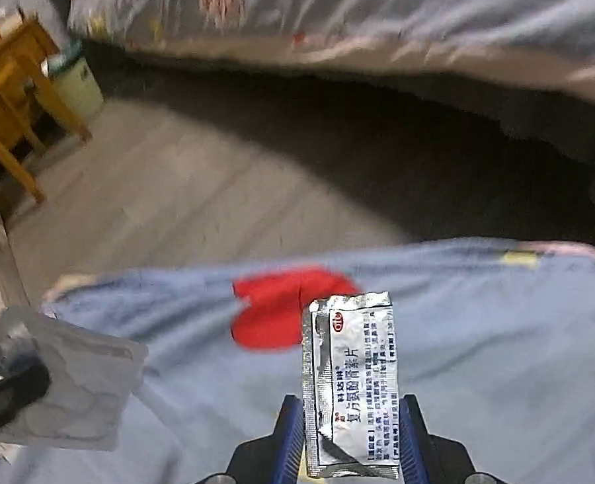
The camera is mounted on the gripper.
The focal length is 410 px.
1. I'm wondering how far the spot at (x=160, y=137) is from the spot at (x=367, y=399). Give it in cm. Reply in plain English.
In the real scene, the spot at (x=367, y=399) and the spot at (x=160, y=137) are separated by 104.0 centimetres, point to point.
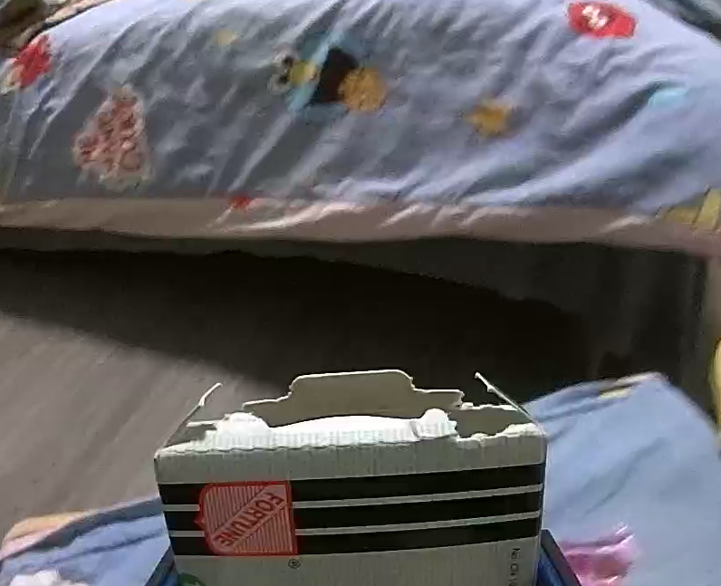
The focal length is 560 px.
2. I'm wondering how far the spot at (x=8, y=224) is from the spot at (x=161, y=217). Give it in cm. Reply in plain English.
In the real scene, the spot at (x=161, y=217) and the spot at (x=8, y=224) are separated by 39.5 centimetres, point to point.
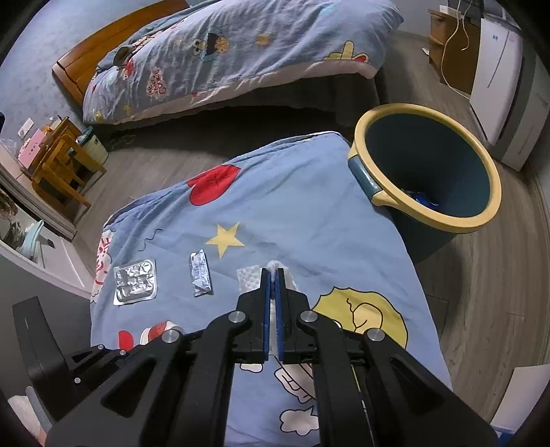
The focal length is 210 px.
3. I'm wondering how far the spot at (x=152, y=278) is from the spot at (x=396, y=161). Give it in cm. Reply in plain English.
In the real scene, the spot at (x=396, y=161) and the spot at (x=152, y=278) are separated by 51.1 centimetres, point to point.
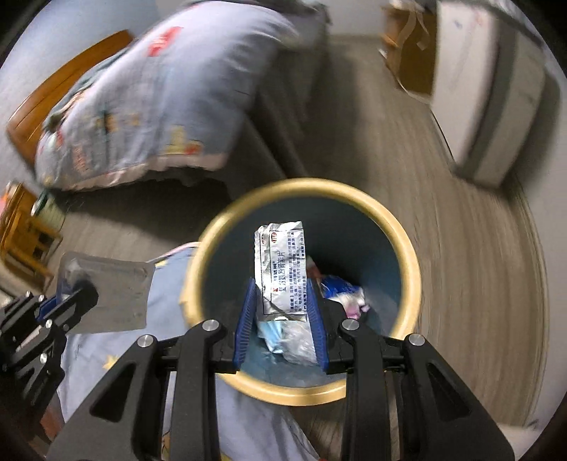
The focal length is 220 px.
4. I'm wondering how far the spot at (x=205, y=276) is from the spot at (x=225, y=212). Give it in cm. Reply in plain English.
In the real scene, the spot at (x=225, y=212) and the spot at (x=205, y=276) are separated by 8.6 centimetres, point to point.
